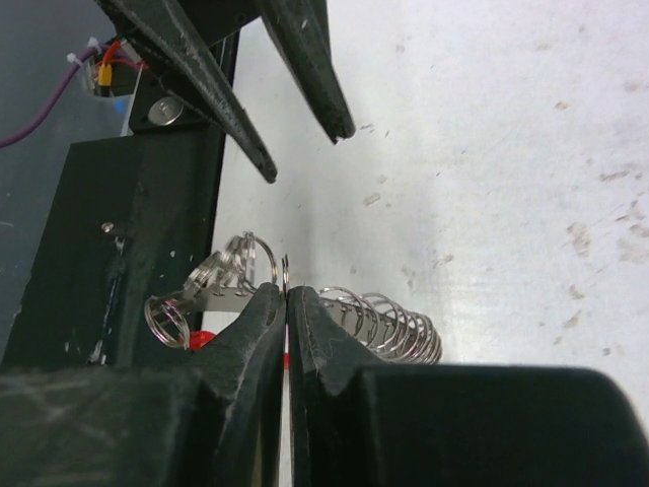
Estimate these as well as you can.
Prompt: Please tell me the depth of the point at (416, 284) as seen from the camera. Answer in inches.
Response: 10.4 in.

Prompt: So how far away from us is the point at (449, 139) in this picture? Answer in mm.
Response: 308 mm.

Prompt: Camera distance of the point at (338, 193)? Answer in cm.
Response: 30.1 cm.

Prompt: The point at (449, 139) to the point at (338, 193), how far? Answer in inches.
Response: 3.4 in.

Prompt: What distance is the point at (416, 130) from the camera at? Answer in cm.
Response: 31.6 cm.

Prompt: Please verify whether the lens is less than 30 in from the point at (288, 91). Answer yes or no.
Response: Yes.

